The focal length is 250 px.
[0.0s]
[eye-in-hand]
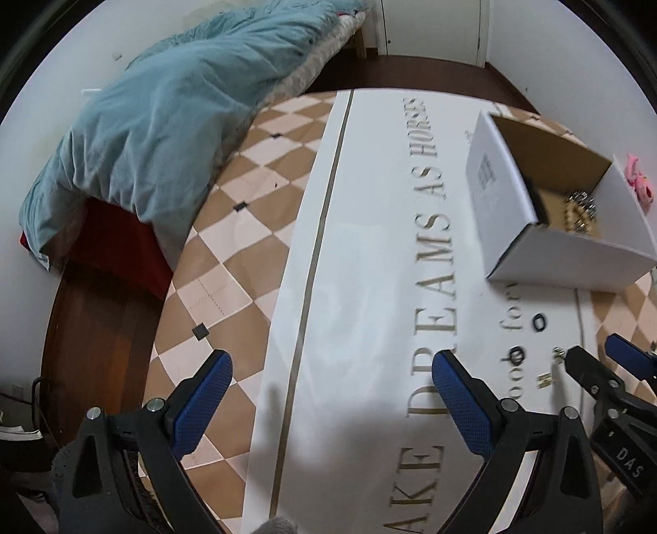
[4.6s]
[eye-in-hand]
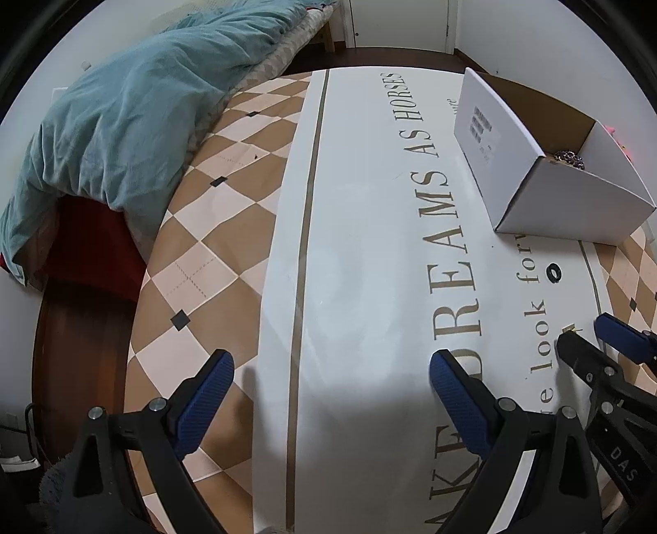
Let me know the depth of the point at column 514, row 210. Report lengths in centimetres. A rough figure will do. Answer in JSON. {"value_cm": 12}
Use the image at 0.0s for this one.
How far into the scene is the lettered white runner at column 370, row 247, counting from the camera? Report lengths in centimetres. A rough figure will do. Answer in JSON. {"value_cm": 18}
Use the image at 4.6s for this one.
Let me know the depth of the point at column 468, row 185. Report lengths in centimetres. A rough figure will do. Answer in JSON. {"value_cm": 16}
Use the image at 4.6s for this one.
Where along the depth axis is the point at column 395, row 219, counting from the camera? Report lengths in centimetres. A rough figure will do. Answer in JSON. {"value_cm": 15}
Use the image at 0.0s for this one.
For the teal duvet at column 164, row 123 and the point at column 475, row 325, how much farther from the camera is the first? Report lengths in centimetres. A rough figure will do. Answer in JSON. {"value_cm": 3}
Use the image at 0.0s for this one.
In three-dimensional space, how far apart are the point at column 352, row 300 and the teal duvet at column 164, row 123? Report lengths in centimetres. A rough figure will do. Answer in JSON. {"value_cm": 25}
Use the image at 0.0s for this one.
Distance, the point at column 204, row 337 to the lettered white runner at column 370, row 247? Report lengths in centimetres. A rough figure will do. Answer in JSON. {"value_cm": 14}
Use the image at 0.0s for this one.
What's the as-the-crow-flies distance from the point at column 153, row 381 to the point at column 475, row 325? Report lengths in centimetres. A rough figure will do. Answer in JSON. {"value_cm": 25}
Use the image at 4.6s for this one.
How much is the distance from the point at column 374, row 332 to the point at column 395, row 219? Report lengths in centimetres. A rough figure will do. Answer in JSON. {"value_cm": 7}
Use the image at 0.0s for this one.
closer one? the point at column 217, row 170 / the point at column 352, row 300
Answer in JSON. {"value": "point at column 352, row 300"}
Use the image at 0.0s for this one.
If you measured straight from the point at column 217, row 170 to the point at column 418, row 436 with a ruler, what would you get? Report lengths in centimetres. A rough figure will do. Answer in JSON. {"value_cm": 31}
